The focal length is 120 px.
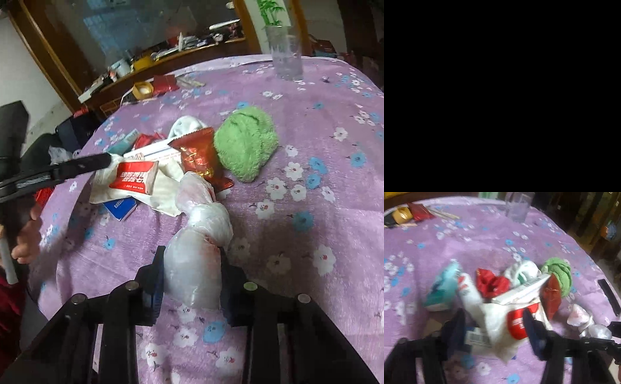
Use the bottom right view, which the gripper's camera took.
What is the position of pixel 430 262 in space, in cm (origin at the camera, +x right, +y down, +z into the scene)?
(-15.0, -5.0, 21.5)

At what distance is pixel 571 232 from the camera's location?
165.8 centimetres

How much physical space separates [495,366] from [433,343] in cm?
11.7

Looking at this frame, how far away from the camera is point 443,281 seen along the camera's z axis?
0.157m

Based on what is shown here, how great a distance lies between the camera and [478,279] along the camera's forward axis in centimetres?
19.8

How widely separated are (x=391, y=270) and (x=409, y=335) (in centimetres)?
15.7

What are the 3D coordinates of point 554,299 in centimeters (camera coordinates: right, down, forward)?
(8.8, 2.0, 19.0)

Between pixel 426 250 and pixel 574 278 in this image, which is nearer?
pixel 426 250

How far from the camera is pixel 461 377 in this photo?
124mm

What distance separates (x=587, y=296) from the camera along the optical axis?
286 millimetres

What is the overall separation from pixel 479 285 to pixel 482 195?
93.6cm

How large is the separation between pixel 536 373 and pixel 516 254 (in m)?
0.274

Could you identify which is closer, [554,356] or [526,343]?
[554,356]

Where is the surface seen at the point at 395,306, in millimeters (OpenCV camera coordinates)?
(-181, 36, 144)

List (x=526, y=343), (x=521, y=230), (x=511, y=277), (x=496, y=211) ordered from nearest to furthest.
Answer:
1. (x=526, y=343)
2. (x=511, y=277)
3. (x=521, y=230)
4. (x=496, y=211)

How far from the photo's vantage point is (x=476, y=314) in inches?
6.50

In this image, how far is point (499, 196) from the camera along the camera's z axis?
80.0cm

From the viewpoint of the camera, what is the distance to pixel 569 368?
15.7cm

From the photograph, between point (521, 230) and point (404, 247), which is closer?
point (404, 247)

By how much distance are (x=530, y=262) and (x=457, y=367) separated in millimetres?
203

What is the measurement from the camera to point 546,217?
0.589 metres

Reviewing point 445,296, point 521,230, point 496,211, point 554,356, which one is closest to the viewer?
point 554,356

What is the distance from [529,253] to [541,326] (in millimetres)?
274
